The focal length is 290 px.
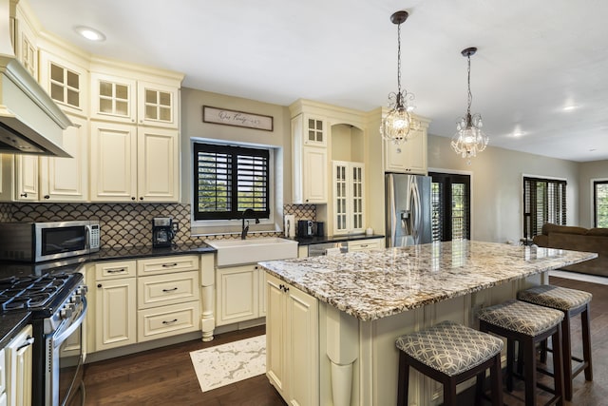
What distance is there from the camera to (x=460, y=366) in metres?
1.30

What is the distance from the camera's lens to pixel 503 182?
22.5ft

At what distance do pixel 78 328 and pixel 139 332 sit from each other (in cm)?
91

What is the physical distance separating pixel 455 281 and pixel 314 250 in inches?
81.9

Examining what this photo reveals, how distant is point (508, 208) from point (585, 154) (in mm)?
3096

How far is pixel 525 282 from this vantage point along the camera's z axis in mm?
2398

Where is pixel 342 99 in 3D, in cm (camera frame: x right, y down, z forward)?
(50, -135, 375)

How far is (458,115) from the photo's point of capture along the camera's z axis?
4438 millimetres

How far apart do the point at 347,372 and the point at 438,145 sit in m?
5.33

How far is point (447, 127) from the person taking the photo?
16.9ft

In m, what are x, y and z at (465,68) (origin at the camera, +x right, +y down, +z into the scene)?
(1.62, -1.34, 2.90)

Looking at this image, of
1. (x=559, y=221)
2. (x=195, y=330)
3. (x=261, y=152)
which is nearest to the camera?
(x=195, y=330)

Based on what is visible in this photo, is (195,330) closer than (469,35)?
No

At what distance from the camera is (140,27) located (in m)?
2.22

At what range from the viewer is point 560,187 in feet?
28.1

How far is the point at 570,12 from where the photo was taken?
204 cm

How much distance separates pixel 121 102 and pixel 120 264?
5.10 ft

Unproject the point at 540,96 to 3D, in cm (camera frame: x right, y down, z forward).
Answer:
(299, -135, 366)

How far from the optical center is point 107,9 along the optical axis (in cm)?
202

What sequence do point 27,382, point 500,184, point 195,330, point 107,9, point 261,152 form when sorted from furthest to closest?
point 500,184, point 261,152, point 195,330, point 107,9, point 27,382

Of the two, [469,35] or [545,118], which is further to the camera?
[545,118]

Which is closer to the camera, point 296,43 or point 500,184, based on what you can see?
point 296,43

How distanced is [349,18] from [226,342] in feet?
9.94
